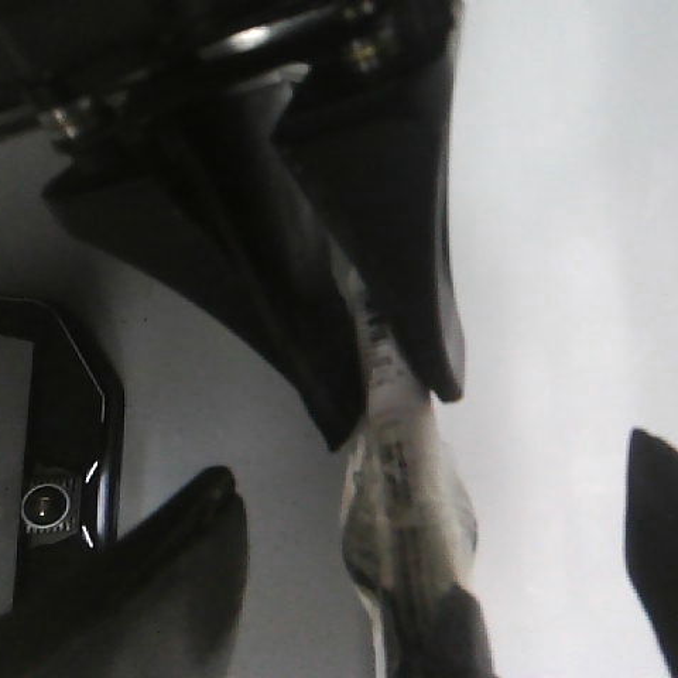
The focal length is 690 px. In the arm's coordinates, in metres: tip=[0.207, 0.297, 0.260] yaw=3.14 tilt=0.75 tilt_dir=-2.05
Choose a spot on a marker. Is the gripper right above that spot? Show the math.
Marker: at (397, 496)
Where the gripper would land: (407, 516)
Gap right in the image ~ -0.002 m
Gap up in the image ~ 0.004 m
Image right, in the arm's axes = (cos(yaw), sin(yaw)) = (cos(3.14), sin(3.14)) = (-1.000, 0.002)
Image up, in the arm's axes = (-sin(yaw), cos(yaw)) = (-0.002, -1.000)
Move = gap right * image right + gap up * image up = -0.002 * (-1.000, 0.002) + 0.004 * (-0.002, -1.000) = (0.002, -0.004) m
Goal = tip + move = (0.207, 0.297) + (0.002, -0.004) = (0.209, 0.293) m
Distance to move = sqrt(0.002**2 + (-0.004)**2) = 0.004 m
Lined up (within 0.02 m)? 0.004 < 0.02, so yes
